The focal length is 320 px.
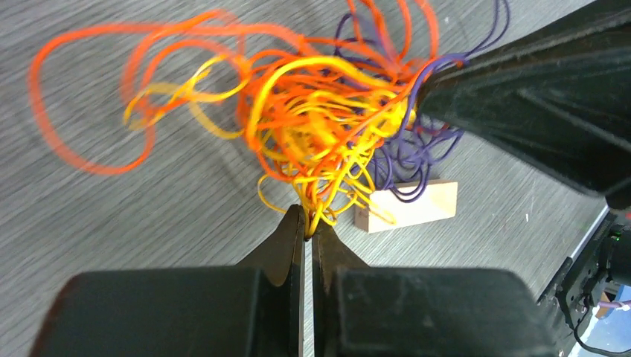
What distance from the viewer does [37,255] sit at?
0.398 feet

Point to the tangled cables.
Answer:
(312,111)

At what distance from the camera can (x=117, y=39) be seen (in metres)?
0.124

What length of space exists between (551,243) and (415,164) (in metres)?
0.222

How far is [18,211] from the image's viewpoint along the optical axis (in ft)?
0.383

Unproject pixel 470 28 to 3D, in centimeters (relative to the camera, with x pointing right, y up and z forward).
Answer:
(10.8, 10.5, 22.2)

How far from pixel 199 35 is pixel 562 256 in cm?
39.9

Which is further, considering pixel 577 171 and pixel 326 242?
pixel 577 171

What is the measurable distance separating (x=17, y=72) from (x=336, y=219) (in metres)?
0.152

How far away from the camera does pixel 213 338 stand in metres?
0.030

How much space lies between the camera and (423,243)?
22.7 cm

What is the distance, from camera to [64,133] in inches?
4.73

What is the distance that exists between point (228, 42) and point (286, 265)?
0.110 metres

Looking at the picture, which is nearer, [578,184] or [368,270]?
[368,270]

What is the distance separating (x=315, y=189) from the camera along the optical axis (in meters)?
0.122

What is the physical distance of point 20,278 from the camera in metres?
0.120

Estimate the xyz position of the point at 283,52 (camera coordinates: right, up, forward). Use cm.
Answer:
(-1.6, 6.3, 15.8)

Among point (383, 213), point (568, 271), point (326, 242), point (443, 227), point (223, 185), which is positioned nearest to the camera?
point (326, 242)
